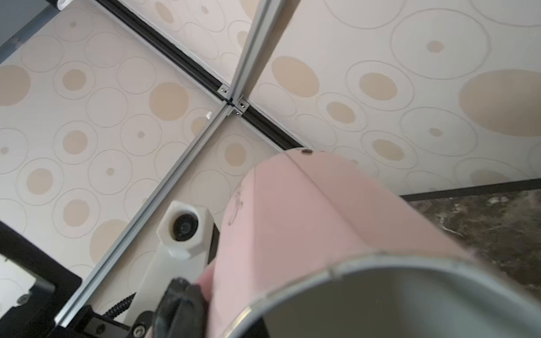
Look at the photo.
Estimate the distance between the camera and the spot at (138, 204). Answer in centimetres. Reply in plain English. Looking through the camera, the spot at (138, 204) is about 67.4 cm away.
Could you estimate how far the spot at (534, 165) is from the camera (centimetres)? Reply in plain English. The distance from the camera to the spot at (534, 165) is 46.5 cm.
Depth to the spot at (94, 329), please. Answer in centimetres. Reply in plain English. The spot at (94, 329) lies at roughly 17.6 cm from the camera.
